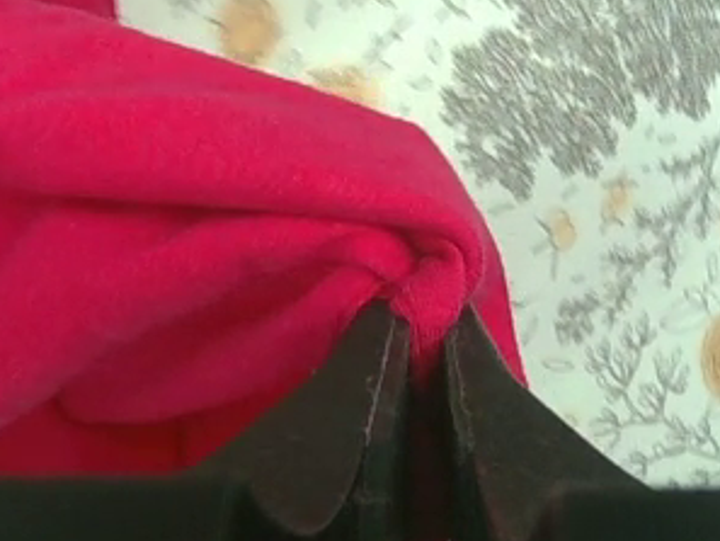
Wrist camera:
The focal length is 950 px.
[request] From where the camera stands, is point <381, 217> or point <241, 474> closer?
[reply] point <241, 474>
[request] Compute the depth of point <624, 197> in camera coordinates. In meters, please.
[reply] 0.356
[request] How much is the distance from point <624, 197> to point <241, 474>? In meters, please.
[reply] 0.300
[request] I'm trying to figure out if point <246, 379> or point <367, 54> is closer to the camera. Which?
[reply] point <246, 379>
